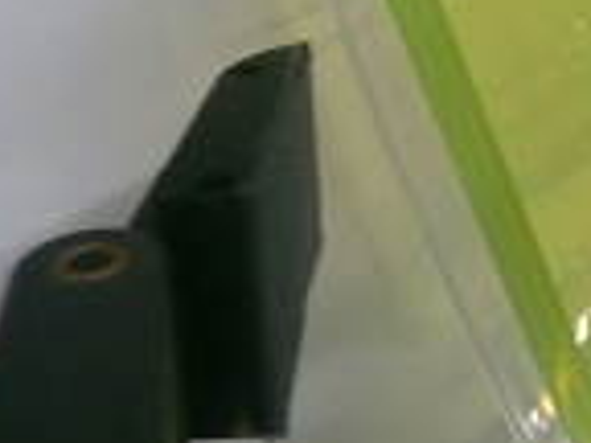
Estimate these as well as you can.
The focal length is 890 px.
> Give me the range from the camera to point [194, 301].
8.4 cm.
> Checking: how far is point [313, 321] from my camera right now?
14.8 cm.
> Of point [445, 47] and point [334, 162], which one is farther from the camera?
Point [334, 162].
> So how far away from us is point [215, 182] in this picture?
8.3 cm.
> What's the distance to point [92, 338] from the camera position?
7.2 cm.
